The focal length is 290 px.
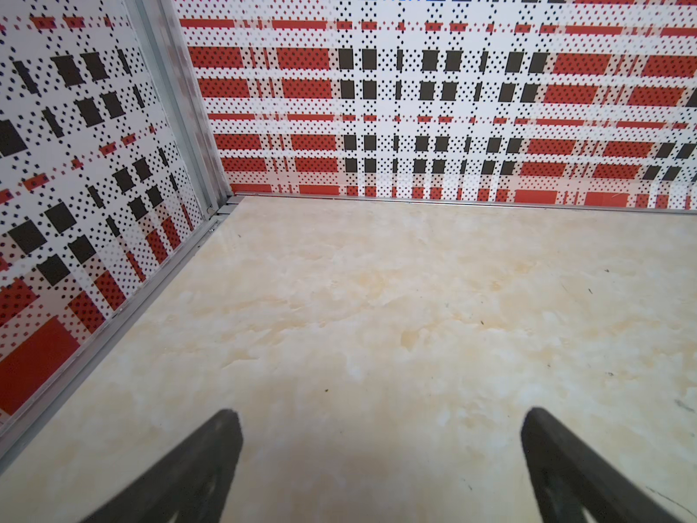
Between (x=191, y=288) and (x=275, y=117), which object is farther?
(x=275, y=117)

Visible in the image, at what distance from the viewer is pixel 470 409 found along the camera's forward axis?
20.2 centimetres

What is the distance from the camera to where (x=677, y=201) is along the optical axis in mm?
418

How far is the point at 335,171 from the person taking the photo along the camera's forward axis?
486 mm

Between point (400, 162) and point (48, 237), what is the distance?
41.4 centimetres

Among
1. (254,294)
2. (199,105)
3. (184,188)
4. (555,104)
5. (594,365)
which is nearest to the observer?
(594,365)

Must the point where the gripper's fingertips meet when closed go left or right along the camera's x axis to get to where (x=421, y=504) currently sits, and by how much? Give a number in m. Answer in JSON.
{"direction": "right", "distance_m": 0.033}

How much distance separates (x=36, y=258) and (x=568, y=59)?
0.612 metres

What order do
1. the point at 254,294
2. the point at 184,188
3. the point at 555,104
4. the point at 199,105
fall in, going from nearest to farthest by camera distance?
the point at 254,294, the point at 555,104, the point at 199,105, the point at 184,188

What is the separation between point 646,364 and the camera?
21.4cm

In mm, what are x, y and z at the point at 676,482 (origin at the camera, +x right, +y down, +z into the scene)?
(199, 126, 157)

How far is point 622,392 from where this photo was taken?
199mm

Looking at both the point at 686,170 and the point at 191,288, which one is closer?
the point at 191,288

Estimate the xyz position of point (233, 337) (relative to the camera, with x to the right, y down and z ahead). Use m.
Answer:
(-0.098, 0.062, 0.269)

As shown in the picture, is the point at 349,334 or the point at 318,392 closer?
the point at 318,392

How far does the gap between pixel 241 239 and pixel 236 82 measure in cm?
21.2

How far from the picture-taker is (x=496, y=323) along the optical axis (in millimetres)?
257

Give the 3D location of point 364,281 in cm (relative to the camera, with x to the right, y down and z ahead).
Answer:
(1.9, 2.0, 31.1)

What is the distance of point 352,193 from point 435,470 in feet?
1.313

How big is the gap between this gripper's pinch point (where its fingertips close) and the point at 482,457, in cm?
13.2

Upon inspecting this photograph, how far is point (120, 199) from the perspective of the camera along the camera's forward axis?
371mm

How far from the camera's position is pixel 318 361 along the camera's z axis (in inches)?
9.61

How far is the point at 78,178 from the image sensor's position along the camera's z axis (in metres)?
0.323

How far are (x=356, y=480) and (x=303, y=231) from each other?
0.900ft

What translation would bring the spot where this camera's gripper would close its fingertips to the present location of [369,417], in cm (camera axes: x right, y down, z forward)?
(0.6, 5.2, 11.2)

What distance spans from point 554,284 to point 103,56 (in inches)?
20.74

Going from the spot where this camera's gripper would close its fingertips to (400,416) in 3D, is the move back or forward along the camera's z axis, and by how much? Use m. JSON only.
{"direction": "forward", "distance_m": 0.110}
